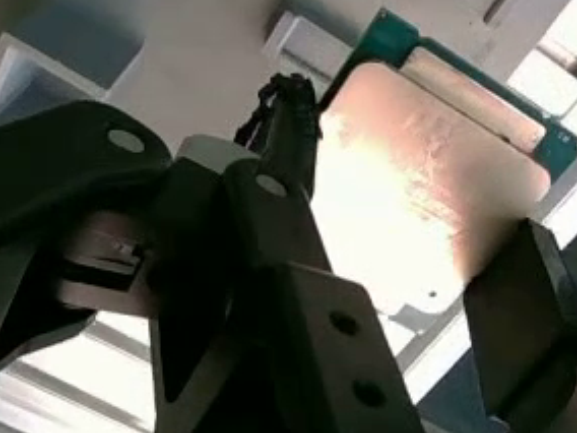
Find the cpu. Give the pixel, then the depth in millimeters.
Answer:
(441, 167), 144 millimeters

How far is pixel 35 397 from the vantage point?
14.51 inches

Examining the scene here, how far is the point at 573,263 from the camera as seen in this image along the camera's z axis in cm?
127.3

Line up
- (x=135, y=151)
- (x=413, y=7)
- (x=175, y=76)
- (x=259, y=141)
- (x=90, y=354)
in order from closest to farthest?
(x=135, y=151) < (x=259, y=141) < (x=413, y=7) < (x=175, y=76) < (x=90, y=354)

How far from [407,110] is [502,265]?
0.035 metres

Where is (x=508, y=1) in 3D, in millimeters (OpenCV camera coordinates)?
(67, -65, 241)

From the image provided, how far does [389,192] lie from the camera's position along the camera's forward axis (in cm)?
14.6

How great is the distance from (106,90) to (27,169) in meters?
0.150

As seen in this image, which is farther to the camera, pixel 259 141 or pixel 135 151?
pixel 259 141

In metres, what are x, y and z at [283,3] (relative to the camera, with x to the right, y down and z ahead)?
(-0.001, -0.068, 0.262)

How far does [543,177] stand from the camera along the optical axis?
0.144m

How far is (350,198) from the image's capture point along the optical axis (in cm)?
14.6

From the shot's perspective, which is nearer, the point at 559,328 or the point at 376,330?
the point at 376,330

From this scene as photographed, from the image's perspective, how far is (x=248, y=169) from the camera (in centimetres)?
11.8

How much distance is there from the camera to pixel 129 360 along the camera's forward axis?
0.352 metres

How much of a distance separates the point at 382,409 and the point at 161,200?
0.047m

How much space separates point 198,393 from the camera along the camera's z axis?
0.099 meters

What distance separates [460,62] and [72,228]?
2.91 inches
